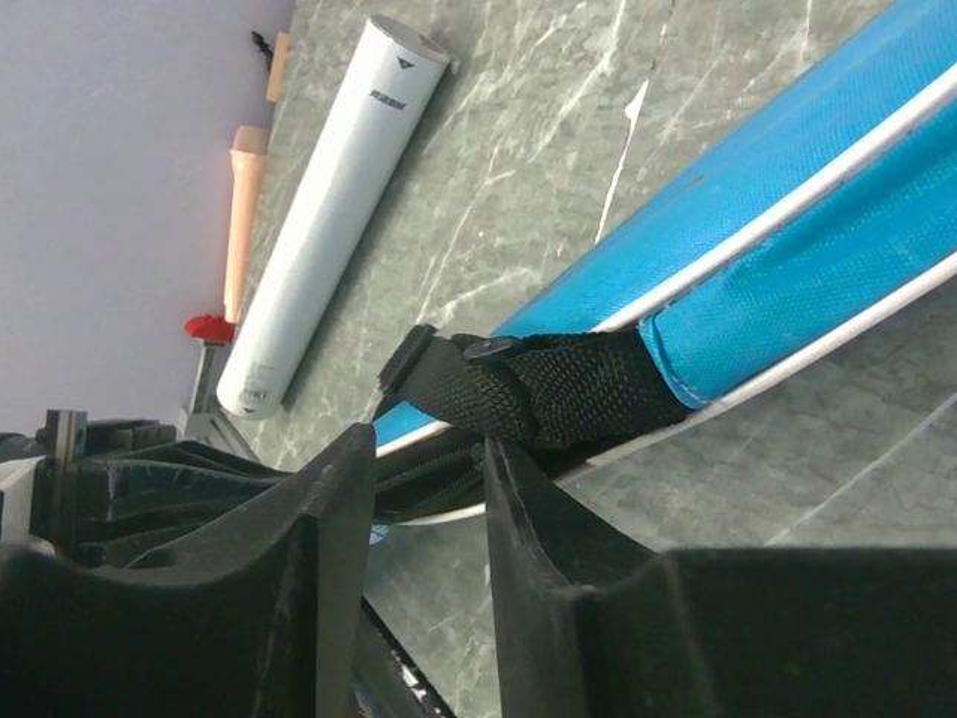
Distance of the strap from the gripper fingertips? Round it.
about 3 cm
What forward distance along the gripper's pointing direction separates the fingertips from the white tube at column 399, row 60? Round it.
about 37 cm
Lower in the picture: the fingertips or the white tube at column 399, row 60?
the fingertips
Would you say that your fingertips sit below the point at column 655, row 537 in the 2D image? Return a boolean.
false
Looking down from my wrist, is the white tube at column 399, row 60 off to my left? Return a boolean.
true
